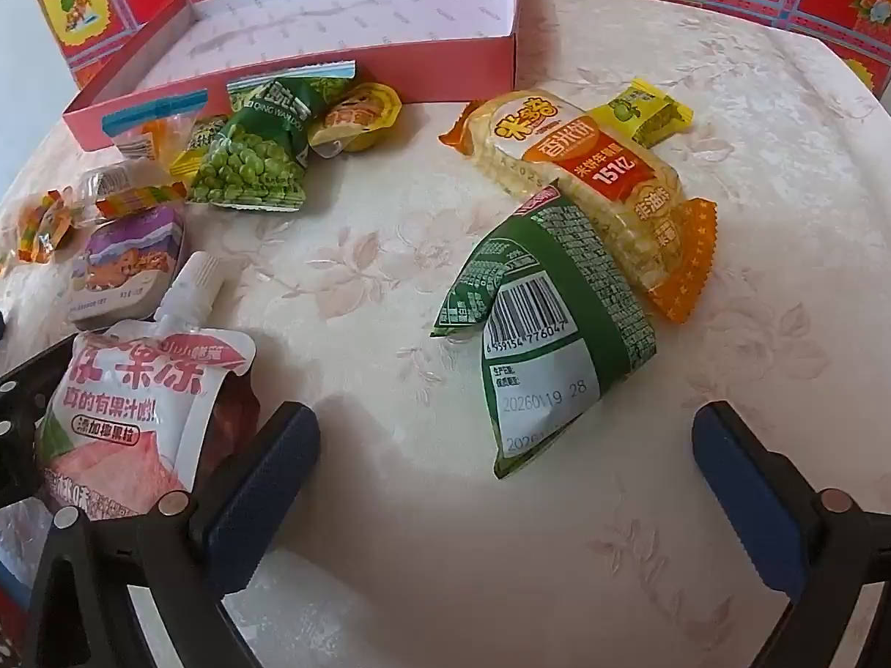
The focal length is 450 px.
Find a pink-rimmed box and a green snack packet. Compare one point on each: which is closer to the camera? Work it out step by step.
Pink-rimmed box: pixel (423, 15), depth ≈ 23.6 cm
Green snack packet: pixel (566, 329), depth ≈ 9.5 cm
Depths: 9.5 < 23.6
Closer: green snack packet
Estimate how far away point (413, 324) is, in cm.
12.9
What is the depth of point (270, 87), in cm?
13.7
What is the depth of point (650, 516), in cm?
9.9
